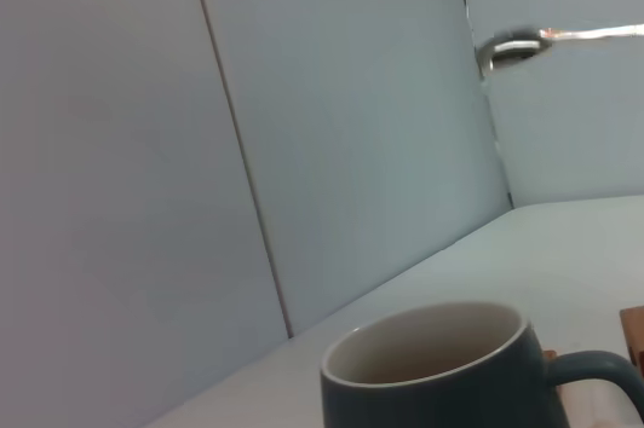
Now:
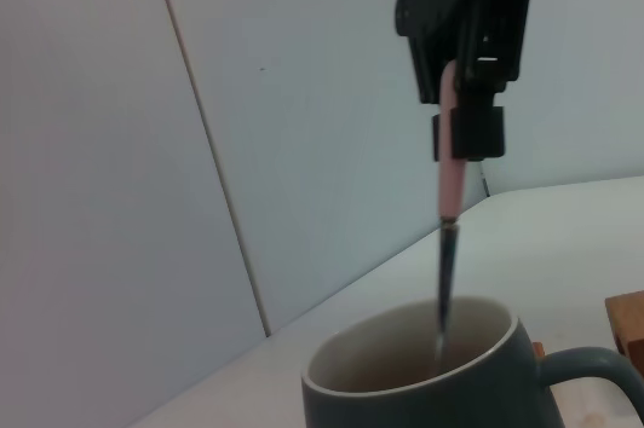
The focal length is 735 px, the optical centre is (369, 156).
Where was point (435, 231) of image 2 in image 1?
[458, 241]
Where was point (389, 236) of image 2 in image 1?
[411, 243]
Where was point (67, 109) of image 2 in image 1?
[107, 111]
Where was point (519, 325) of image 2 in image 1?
[529, 327]
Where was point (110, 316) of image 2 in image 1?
[141, 310]
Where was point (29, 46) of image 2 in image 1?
[73, 50]
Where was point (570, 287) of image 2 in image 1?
[588, 298]
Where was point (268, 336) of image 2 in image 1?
[290, 338]
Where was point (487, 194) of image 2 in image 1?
[511, 206]
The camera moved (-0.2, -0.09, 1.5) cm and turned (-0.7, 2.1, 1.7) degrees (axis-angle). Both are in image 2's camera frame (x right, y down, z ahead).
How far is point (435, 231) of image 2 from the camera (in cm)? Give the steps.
Match in image 1: (458, 241)
Lens distortion: small
With the camera's turn undone = (458, 241) rotated by (0.7, -2.1, -1.7) degrees = (433, 229)
Shift in x = 433 - 435 = -2 px, too small to triangulate
Depth ≈ 75.2 cm
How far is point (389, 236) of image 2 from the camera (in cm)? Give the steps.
Match in image 1: (411, 243)
Lens distortion: small
With the camera's turn undone = (411, 243) rotated by (0.7, -2.1, -1.7) degrees = (386, 233)
Shift in x = 386 - 389 = -3 px, too small to triangulate
Depth ≈ 70.0 cm
